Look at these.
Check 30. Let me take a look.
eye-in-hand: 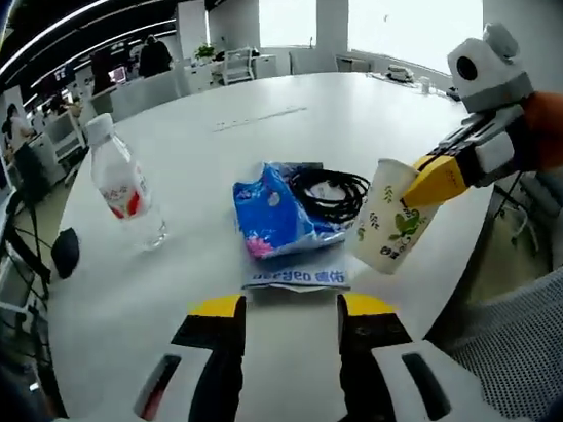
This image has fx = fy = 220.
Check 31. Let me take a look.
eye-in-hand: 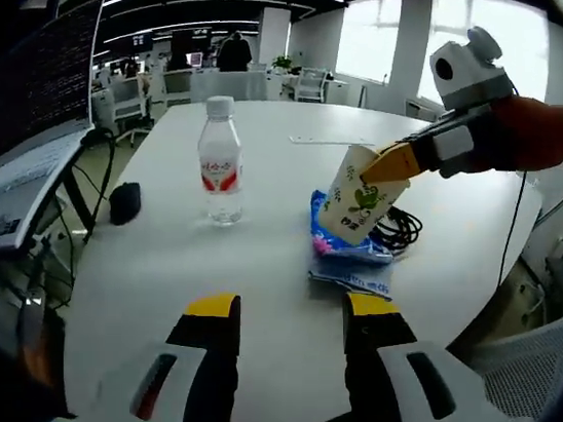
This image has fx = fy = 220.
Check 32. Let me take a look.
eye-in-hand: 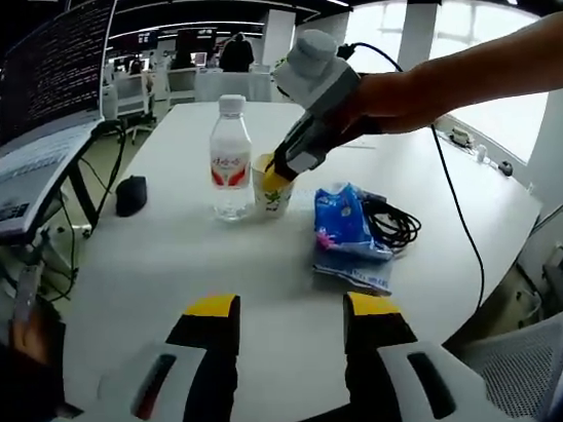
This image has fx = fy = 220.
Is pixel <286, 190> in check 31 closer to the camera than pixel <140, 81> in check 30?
yes
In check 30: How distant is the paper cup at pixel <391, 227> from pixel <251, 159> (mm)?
303
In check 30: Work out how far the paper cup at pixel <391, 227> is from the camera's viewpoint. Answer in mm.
147
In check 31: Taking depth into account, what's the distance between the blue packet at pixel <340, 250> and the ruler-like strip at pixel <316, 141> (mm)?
444
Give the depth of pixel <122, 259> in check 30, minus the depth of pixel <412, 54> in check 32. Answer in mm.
-1926
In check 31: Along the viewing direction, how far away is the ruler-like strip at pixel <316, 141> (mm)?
607
